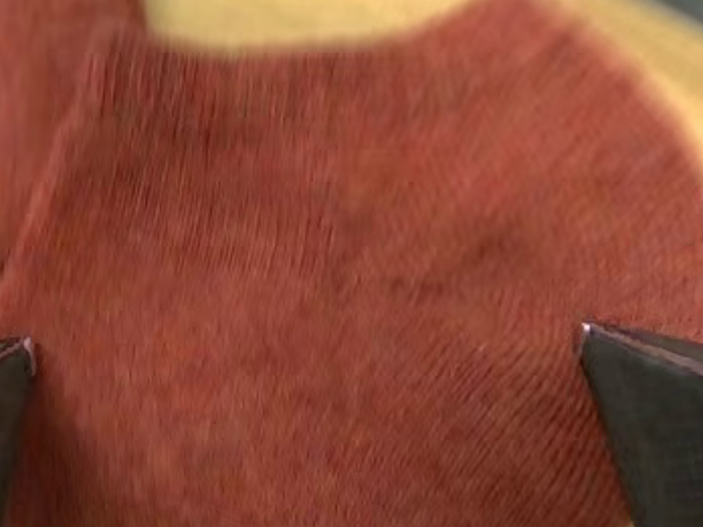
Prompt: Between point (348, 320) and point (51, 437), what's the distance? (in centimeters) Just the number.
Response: 4

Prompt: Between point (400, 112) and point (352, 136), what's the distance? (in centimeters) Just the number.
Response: 1

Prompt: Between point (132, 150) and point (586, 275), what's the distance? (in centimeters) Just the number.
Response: 7

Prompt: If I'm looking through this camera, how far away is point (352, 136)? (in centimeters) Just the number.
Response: 12

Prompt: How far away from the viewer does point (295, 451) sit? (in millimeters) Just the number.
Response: 98

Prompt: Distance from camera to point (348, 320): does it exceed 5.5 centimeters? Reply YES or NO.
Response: YES

